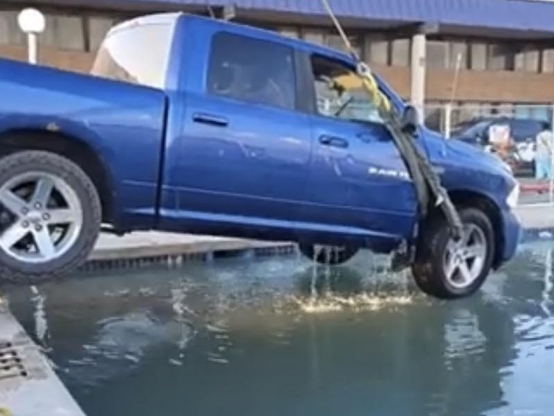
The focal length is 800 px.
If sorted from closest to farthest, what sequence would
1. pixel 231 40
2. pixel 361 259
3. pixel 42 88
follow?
pixel 42 88, pixel 231 40, pixel 361 259

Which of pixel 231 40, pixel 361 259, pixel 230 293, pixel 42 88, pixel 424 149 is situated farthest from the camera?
pixel 361 259

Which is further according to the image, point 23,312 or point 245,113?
point 23,312

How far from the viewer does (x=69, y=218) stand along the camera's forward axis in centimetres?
435

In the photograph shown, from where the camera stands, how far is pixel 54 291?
7.57 meters

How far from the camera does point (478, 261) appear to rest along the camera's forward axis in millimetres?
6455

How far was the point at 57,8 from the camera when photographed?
19.7 meters

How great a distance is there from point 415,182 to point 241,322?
1.89 meters

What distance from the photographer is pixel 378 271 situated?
29.1 feet

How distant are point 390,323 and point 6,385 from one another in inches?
140

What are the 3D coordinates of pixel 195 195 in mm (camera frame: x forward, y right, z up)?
(4733, -481, 72)

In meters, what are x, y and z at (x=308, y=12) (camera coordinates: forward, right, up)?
(20.87, 0.82, 5.06)

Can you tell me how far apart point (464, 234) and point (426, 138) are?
0.90 metres

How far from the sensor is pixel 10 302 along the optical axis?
700cm

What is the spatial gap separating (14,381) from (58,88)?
151 cm

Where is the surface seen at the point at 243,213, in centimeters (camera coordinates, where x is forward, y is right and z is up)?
(498, -21, -3)

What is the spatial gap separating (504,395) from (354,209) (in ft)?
4.95

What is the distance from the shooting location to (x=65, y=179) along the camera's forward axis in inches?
169

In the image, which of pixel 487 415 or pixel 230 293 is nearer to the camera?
pixel 487 415

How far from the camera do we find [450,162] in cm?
602

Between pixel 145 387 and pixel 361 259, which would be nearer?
pixel 145 387

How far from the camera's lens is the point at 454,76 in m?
24.2

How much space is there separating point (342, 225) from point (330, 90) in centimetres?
90
